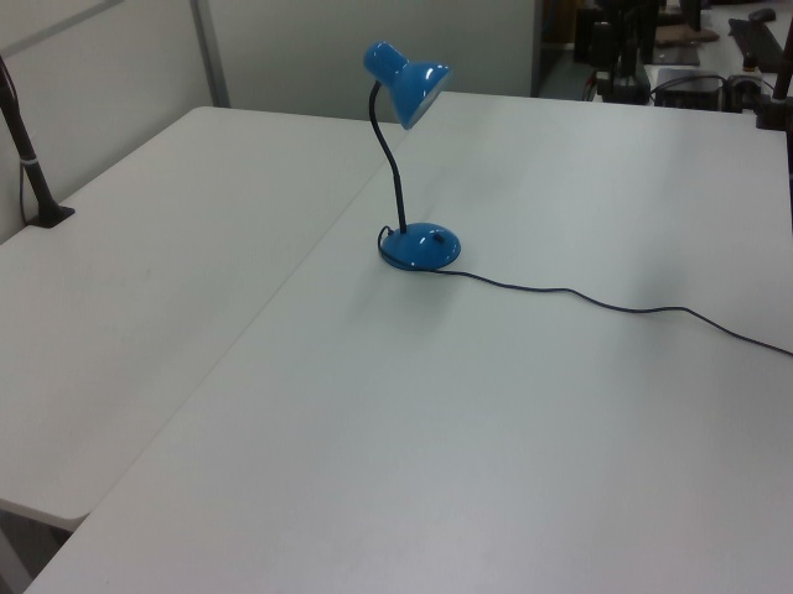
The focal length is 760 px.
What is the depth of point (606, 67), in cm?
101.5
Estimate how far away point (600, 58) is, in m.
1.038
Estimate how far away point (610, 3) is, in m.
1.006
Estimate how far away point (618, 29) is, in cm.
101.8
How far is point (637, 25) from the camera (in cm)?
105.1
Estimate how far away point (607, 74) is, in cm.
103.8
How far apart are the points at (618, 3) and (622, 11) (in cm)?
1.6
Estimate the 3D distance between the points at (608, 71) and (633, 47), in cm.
10.0
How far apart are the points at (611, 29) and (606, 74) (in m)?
0.067
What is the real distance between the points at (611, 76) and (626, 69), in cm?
9.6
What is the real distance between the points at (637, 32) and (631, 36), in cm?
1.0
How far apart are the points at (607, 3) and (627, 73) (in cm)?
14.4
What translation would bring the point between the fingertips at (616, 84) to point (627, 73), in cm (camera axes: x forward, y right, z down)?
2.7, 2.5, -2.4
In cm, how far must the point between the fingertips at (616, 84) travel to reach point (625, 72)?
4.4
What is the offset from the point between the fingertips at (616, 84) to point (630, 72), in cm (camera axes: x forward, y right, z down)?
2.4, 2.7, -2.5
